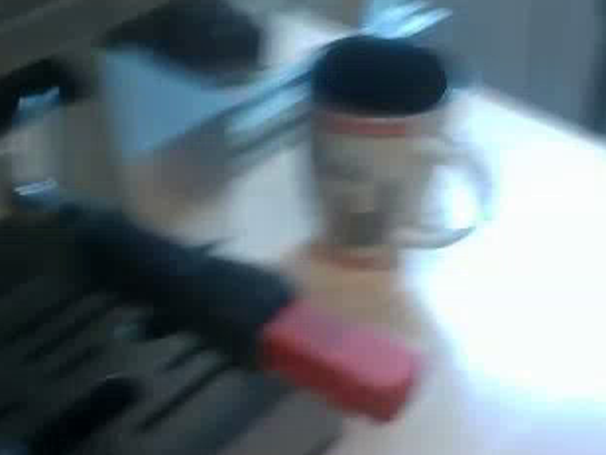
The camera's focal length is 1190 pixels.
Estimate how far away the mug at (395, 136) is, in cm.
61.5
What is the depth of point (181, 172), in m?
0.601
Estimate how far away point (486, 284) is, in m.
0.625
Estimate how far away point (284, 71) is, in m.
0.723
